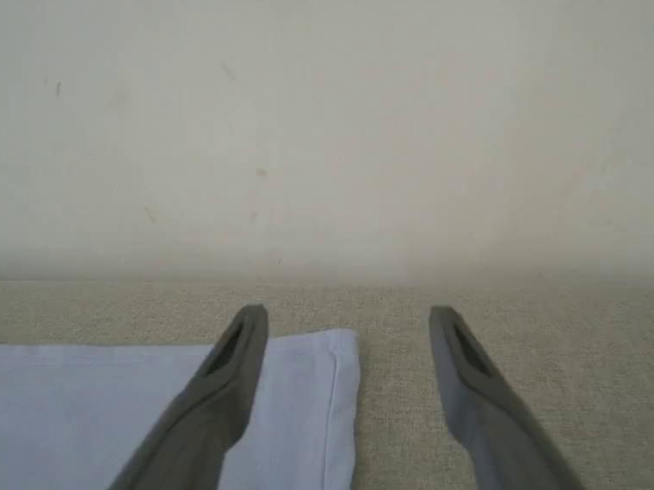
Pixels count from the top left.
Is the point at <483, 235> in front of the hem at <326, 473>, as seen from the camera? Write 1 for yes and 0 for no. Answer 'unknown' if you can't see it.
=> 0
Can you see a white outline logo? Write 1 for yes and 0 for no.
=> 0
